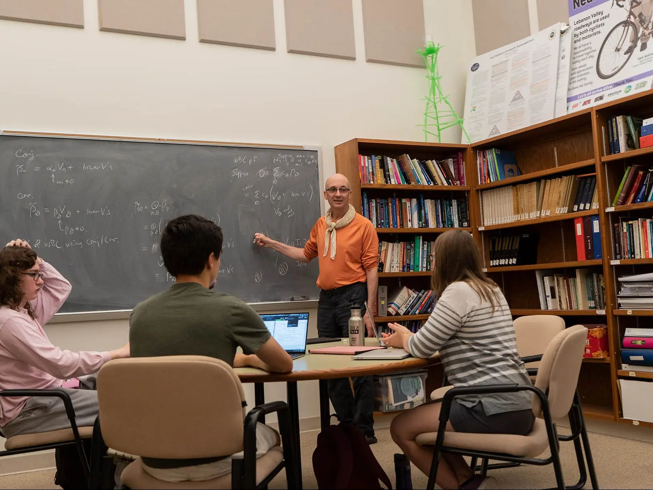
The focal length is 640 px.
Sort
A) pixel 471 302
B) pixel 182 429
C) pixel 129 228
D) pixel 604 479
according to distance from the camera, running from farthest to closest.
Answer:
pixel 129 228, pixel 604 479, pixel 471 302, pixel 182 429

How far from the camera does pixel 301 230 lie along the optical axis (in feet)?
15.8

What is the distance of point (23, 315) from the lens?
2.67 m

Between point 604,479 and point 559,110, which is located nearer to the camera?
point 604,479

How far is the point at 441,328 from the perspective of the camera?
2.43 meters

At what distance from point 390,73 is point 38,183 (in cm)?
287

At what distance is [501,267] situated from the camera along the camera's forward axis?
5005 mm

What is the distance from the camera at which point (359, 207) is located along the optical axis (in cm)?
474

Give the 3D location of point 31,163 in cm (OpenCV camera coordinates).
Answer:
(-185, -51, 403)

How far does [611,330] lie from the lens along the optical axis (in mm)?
4093

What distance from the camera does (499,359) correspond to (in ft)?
8.04

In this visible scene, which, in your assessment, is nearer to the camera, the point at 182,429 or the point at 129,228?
the point at 182,429

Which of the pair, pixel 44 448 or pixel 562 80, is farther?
pixel 562 80

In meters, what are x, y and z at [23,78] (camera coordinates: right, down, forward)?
(-1.92, -1.05, 4.07)

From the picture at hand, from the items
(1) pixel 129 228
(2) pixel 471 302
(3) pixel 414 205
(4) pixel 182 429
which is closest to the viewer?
(4) pixel 182 429

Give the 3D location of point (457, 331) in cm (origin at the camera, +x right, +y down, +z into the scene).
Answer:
(50, 33, 248)

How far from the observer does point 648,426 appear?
3.82 m

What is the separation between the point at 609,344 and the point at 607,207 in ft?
2.91

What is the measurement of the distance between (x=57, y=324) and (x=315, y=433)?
188cm

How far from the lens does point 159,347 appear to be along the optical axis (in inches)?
77.0

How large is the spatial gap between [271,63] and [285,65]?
12 cm

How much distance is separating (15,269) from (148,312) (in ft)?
3.65

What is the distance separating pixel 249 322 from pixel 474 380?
3.18ft
